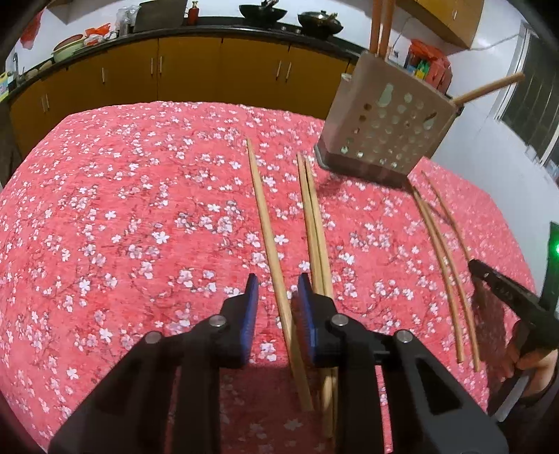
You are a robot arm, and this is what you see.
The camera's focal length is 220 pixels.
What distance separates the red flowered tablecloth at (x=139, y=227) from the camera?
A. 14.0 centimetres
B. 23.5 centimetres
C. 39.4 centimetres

A. 14.0 centimetres

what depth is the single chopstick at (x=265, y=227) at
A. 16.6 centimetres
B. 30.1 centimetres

A. 16.6 centimetres

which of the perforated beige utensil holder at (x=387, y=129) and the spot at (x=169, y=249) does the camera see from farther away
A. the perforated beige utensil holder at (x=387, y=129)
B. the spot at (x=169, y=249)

A. the perforated beige utensil holder at (x=387, y=129)

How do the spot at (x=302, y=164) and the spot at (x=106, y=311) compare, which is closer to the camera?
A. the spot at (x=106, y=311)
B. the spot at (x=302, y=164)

A. the spot at (x=106, y=311)

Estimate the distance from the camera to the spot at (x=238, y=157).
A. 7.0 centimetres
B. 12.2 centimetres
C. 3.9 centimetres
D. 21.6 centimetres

D. 21.6 centimetres

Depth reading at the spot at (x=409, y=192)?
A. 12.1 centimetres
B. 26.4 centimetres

B. 26.4 centimetres

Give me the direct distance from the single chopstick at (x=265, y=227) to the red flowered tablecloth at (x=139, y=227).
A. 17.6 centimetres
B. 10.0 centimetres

B. 10.0 centimetres

